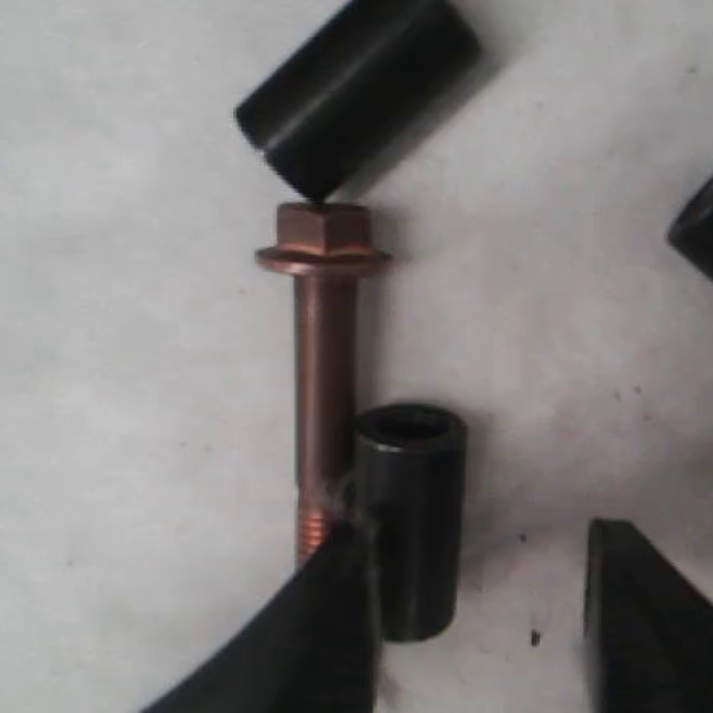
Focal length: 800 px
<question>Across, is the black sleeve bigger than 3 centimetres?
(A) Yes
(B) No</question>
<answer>(B)</answer>
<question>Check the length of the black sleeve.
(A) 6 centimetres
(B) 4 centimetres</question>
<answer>(B)</answer>
